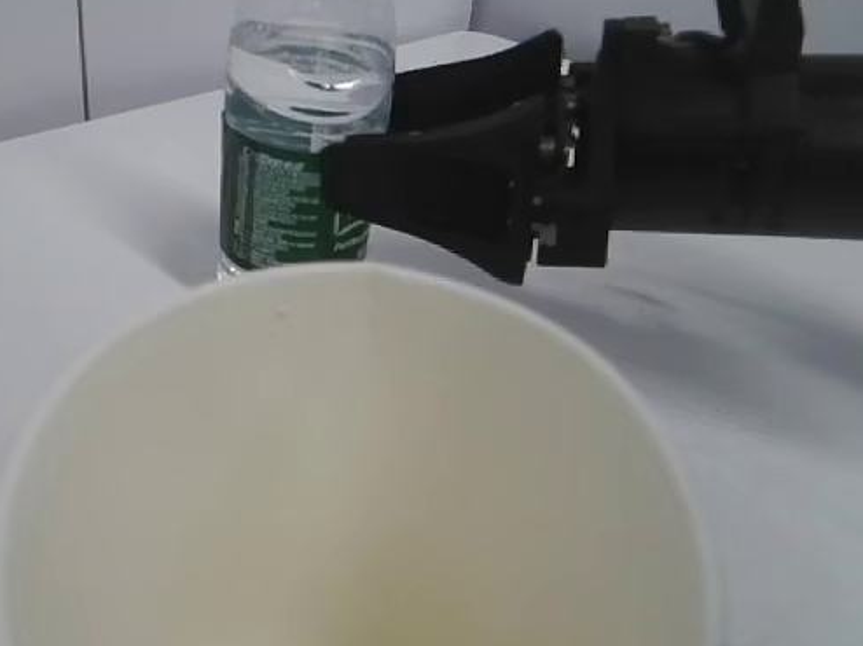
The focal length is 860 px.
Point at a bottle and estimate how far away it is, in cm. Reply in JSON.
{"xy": [311, 51], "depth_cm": 26.4}
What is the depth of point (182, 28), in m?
0.51
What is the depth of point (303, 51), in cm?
26.4
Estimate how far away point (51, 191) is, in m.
0.39
